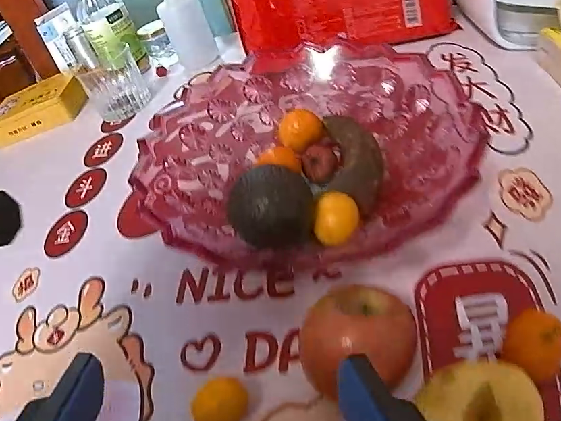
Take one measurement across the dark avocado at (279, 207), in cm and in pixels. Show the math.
Actual size ≈ 5.4 cm
Edge pixels: (227, 207), (313, 207)
Size in pixels = 313 - 227 = 86 px
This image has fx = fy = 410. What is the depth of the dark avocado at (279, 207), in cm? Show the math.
Distance from the camera = focal length × actual size / size in pixels = 410 × 5.4 / 86 = 25.7 cm
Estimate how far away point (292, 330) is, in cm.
27.3
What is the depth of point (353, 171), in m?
0.295
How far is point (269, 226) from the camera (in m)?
0.251
